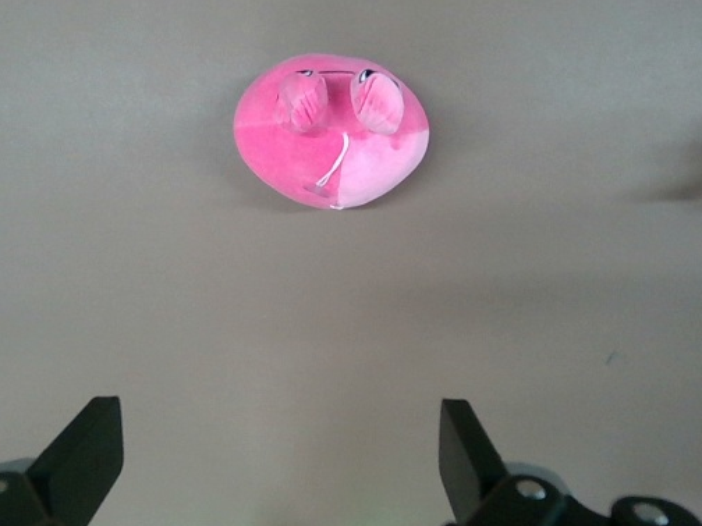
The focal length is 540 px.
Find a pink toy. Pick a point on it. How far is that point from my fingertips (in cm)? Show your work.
Where the fingertips would meet: at (281, 431), depth ≈ 16.4 cm
Pink toy: at (330, 130), depth ≈ 46.6 cm
Forward = object depth - fingertip depth = 46.6 - 16.4 = 30.2 cm
Right of the fingertips ≈ 2.4 cm
Down from the fingertips ≈ -14.6 cm
Total distance = √(forward² + right² + down²) = √(30.2² + 2.4² + (-14.6)²) = 33.6 cm
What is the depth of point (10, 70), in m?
0.608
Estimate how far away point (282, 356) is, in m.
0.652
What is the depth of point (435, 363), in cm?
64.8
